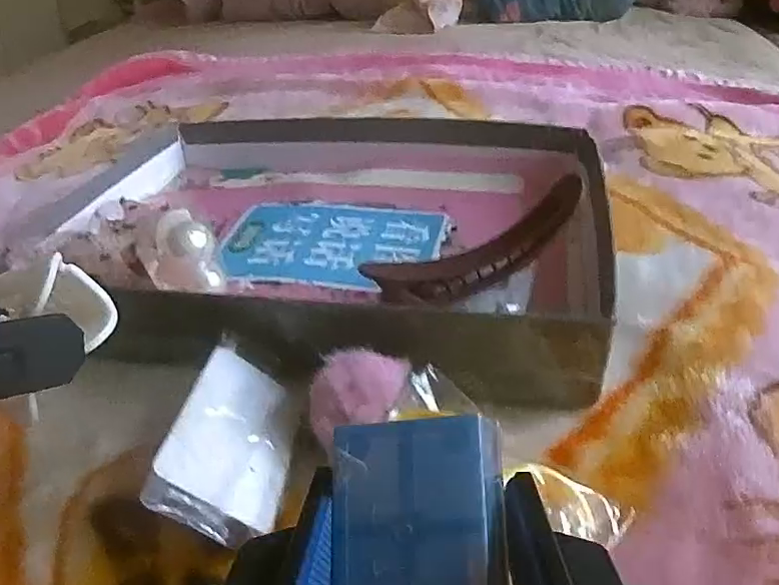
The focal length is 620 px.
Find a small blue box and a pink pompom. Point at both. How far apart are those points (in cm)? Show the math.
Small blue box: at (420, 526), depth ≈ 10.0 cm
Pink pompom: at (358, 386), depth ≈ 19.4 cm
Offset in the image plane ≈ 2.5 cm
Depth offset = 19.4 − 10.0 = 9.4 cm
Total distance = √(offset in the image plane² + depth offset²) = √(2.5² + 9.4²) = 9.7 cm
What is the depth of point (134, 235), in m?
0.27
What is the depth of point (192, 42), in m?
1.13
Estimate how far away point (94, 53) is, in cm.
123.0
